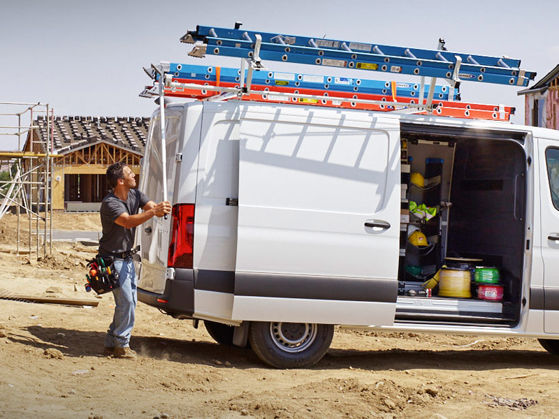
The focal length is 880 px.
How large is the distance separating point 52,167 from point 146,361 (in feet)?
56.0

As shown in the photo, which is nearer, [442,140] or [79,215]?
[442,140]

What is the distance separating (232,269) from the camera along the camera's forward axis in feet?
24.3

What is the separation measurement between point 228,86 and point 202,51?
0.85 meters

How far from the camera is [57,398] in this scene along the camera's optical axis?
20.2 feet

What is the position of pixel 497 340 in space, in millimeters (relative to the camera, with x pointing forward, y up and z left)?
(10867, -1638, -2727)

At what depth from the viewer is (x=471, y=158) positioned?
30.5ft

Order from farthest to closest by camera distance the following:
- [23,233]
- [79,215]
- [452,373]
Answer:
[79,215] → [23,233] → [452,373]

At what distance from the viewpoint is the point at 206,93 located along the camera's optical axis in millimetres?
8379

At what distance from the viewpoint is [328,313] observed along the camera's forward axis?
24.8 ft

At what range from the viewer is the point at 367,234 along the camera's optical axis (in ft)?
24.8

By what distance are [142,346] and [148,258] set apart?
1.11 m

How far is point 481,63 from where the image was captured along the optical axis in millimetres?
7989

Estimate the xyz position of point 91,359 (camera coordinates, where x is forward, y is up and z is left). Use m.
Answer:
(7.62, -1.29, 1.60)

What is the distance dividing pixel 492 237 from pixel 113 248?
3826 millimetres

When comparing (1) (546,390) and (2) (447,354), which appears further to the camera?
(2) (447,354)

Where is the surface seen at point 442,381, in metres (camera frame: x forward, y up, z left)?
(7.46, -1.47, -1.39)

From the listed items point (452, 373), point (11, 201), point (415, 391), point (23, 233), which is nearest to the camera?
point (415, 391)

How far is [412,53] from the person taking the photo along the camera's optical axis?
25.6ft

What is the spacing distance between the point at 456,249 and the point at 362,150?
233cm

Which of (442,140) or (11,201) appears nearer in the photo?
(442,140)

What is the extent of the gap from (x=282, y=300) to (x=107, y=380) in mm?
1586

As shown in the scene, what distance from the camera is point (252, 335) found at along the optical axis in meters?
7.63
